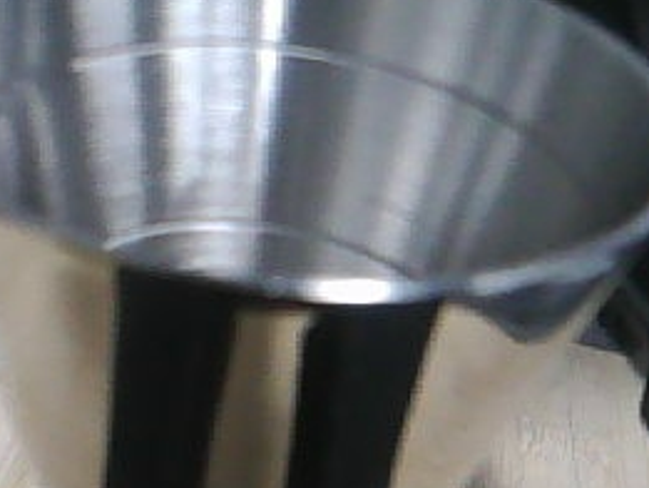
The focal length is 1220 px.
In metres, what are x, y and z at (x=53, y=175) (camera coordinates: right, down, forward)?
(-0.024, -0.006, 0.106)

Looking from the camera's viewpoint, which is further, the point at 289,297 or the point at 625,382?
the point at 625,382

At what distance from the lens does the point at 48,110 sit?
0.344ft

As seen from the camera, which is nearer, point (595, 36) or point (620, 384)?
point (595, 36)

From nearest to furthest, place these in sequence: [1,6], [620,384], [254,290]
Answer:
[254,290], [1,6], [620,384]

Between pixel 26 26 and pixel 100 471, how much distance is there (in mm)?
42

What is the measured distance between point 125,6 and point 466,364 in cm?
5.2

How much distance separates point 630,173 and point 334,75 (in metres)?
0.031

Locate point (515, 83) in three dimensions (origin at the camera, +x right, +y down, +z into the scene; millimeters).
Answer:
(16, -14, 109)

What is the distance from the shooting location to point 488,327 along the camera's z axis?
7.1 centimetres

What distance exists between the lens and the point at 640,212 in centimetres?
8.8

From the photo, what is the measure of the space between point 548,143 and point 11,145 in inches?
1.78

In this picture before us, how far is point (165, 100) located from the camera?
11.3 centimetres

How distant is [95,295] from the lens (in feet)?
0.220

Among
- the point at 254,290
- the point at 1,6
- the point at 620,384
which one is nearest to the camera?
the point at 254,290

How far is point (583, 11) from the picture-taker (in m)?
0.223

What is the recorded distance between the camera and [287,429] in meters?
0.071

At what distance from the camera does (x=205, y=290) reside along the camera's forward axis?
64mm

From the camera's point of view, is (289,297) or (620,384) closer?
(289,297)

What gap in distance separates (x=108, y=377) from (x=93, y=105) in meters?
0.043

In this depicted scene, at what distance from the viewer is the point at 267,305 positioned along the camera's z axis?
0.064m

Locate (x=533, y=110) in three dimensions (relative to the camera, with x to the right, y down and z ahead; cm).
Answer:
(1.8, -1.1, 10.8)
